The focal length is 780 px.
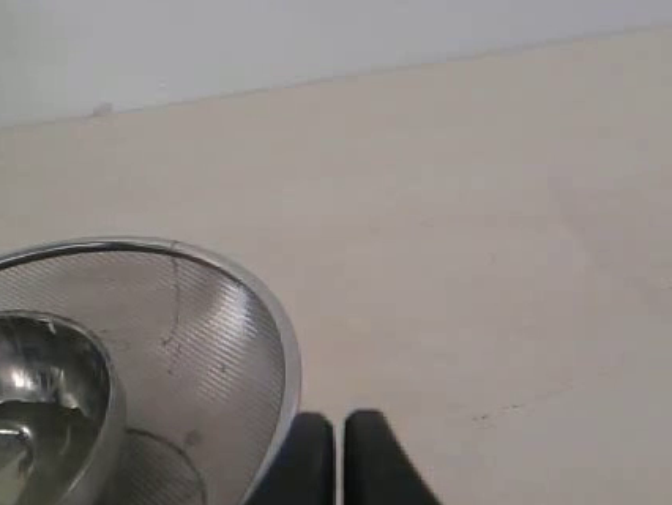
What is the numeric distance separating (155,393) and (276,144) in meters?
0.273

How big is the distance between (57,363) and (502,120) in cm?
36.0

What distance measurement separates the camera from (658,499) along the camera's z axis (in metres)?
0.295

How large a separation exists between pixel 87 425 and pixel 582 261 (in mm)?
263

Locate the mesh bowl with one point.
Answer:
(212, 330)

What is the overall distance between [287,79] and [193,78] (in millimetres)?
82

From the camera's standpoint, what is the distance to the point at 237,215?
0.518m

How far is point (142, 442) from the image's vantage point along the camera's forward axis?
0.357 metres

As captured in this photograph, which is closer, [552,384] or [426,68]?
[552,384]

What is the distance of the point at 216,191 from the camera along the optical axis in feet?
1.801

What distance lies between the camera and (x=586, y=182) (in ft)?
1.578

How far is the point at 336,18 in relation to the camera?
64.5cm

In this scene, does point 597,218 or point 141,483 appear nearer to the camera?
point 141,483

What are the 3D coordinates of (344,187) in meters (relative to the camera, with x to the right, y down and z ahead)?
(0.006, -0.044, 0.524)

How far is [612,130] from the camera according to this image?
20.80 inches

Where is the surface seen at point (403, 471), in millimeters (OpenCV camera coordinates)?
(8, 27, 96)

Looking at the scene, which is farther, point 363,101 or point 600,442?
point 363,101

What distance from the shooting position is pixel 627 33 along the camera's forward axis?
656mm
